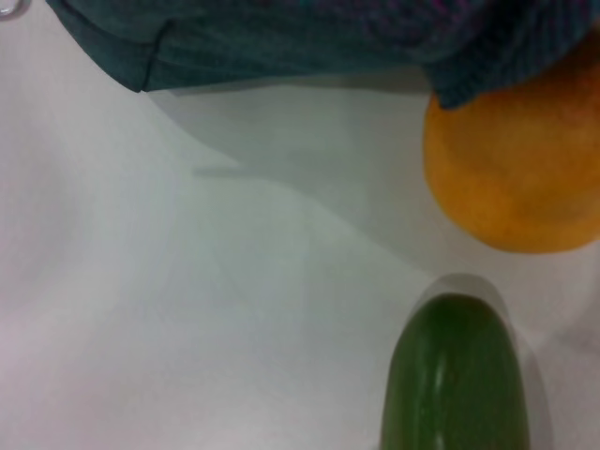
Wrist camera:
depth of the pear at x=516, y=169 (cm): 15
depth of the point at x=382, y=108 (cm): 21
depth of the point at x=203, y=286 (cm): 21
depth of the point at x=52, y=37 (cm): 22
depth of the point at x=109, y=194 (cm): 21
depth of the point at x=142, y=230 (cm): 21
